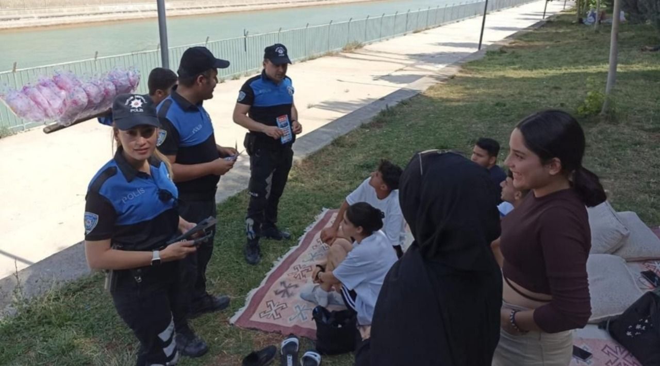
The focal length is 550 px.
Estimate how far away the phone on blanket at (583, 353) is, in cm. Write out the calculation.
Edge pixels: (572, 348), (591, 356)
Real span ≈ 12.4 cm
Span in pixels = √((591 - 572)² + (356 - 348)²) = 21 px
Depth = focal length × real span / span in pixels = 550 × 12.4 / 21 = 324.8 cm
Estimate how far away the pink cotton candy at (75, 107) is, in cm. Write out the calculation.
Edge pixels: (78, 86), (71, 123)
Real span ≈ 19.8 cm
Span in pixels = √((78 - 71)² + (123 - 86)²) = 38 px
Depth = focal length × real span / span in pixels = 550 × 19.8 / 38 = 286.6 cm
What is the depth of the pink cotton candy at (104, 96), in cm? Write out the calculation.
Edge pixels: (101, 76), (105, 112)
Real span ≈ 20.2 cm
Span in pixels = √((105 - 101)² + (112 - 76)²) = 36 px
Depth = focal length × real span / span in pixels = 550 × 20.2 / 36 = 308.6 cm
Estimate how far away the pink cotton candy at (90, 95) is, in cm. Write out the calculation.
Edge pixels: (88, 81), (92, 108)
Real span ≈ 14.9 cm
Span in pixels = √((92 - 88)² + (108 - 81)²) = 27 px
Depth = focal length × real span / span in pixels = 550 × 14.9 / 27 = 303.5 cm
